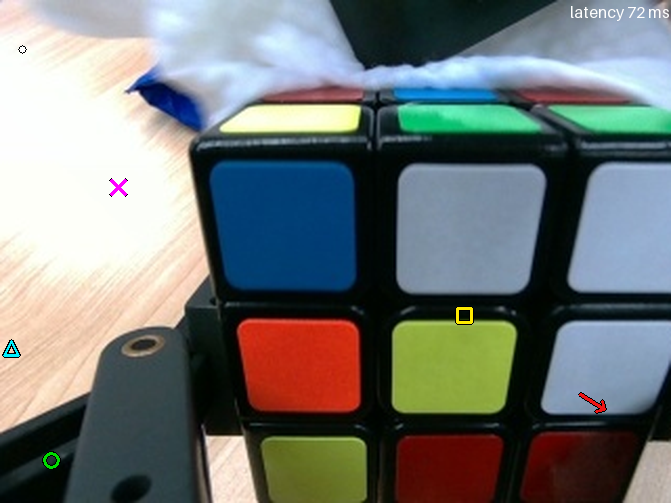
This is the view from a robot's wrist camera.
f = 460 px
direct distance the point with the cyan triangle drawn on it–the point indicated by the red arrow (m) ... 0.22
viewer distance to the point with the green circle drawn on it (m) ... 0.07
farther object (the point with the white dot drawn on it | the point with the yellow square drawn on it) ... point with the white dot drawn on it
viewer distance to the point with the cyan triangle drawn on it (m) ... 0.20
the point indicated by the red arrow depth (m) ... 0.07
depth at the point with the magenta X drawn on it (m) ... 0.25
